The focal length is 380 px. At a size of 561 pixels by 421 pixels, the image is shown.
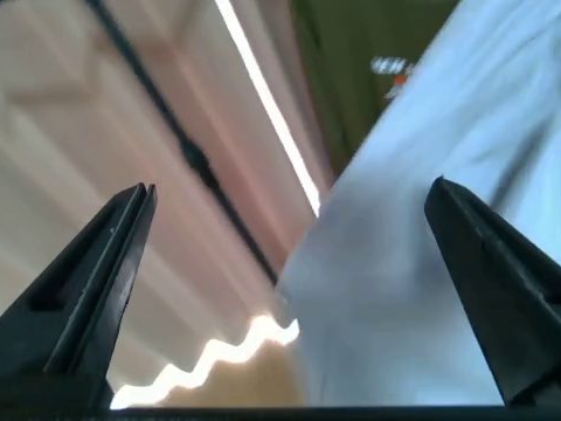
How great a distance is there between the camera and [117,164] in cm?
67.1

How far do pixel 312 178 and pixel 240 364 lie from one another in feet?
2.23

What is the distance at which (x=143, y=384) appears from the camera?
44.62 inches

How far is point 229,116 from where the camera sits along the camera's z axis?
674 mm

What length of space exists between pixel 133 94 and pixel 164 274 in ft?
1.42

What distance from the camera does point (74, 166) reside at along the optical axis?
2.109 feet

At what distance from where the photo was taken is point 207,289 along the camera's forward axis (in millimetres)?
965

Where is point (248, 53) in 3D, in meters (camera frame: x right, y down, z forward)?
(-0.052, -0.254, 0.611)

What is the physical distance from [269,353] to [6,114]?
0.94 meters

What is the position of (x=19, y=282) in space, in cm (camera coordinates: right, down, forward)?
(-54.5, 15.0, 76.3)

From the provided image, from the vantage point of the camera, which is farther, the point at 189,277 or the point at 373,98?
the point at 189,277

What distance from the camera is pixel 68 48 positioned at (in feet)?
1.73

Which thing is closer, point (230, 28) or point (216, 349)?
point (230, 28)

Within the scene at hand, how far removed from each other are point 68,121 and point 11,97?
8.2cm

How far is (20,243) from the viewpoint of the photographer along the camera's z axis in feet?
2.32

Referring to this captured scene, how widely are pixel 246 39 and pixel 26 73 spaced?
1.084ft

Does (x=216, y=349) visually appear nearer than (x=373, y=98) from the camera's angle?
No

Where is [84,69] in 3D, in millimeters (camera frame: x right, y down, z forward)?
(-290, -209, 549)

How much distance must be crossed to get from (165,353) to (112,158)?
0.65m

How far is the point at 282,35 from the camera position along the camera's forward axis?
0.62m

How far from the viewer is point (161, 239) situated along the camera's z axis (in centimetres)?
81.3
